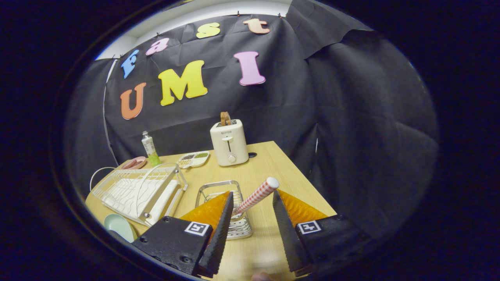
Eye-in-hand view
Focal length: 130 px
Q: Against the white toaster, is the green-capped tube positioned right or left in this shot?
a) left
b) right
A: a
Q: Does the white toaster exceed the width that fits between gripper fingers opened to 0.05 metres?
a) No
b) Yes
A: b
